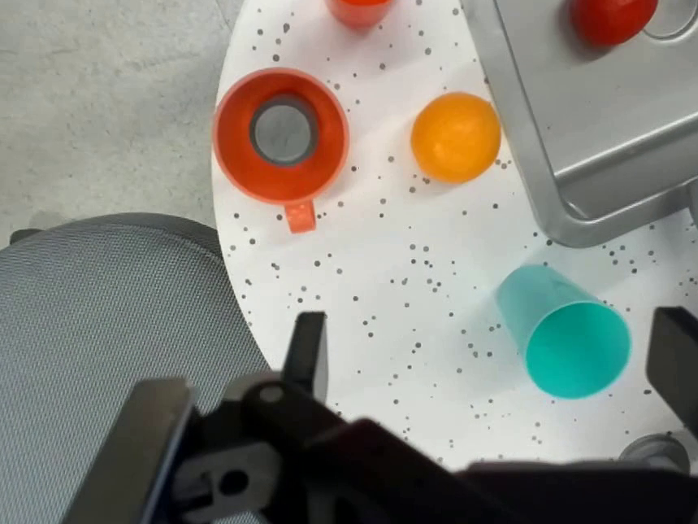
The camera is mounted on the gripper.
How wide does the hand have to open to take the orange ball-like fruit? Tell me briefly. Best guess: 41 mm.
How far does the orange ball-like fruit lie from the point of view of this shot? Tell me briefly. About 265 mm.
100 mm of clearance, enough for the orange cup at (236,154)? Yes
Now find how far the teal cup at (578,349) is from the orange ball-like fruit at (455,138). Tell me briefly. Around 112 mm.
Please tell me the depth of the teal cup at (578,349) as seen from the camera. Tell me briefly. The teal cup at (578,349) sits about 277 mm away.
